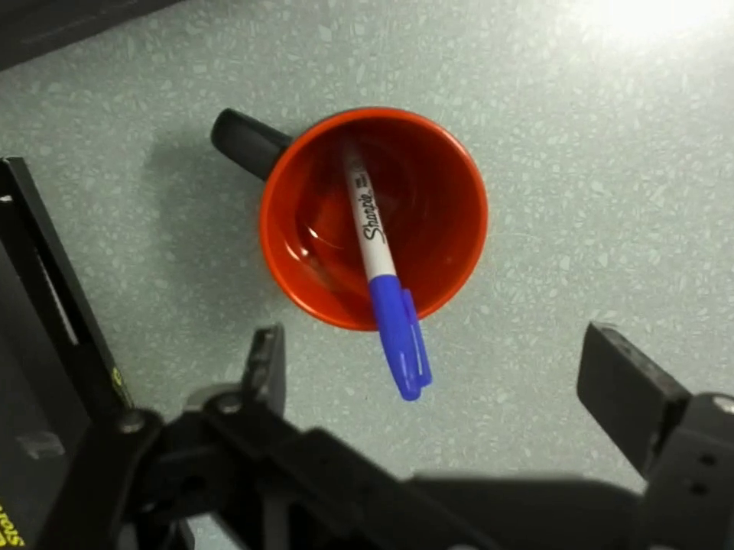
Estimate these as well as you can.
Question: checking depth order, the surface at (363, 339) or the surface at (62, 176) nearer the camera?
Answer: surface at (62, 176)

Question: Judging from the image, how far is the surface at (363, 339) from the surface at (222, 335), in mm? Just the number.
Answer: 82

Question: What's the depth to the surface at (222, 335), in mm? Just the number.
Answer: 319

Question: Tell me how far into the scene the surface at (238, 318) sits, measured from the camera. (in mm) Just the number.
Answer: 317

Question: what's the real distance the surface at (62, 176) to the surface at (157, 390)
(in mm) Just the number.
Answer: 133

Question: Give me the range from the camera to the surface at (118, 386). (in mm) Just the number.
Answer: 307

